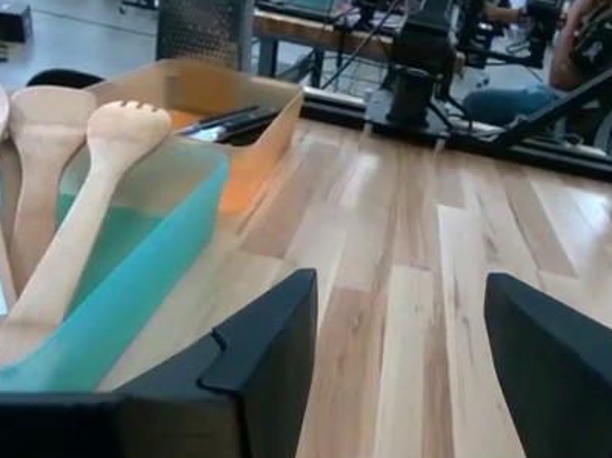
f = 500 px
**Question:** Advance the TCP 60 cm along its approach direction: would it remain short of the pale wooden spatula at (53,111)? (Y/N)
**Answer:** N

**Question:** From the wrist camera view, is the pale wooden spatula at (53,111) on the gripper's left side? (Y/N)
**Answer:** Y

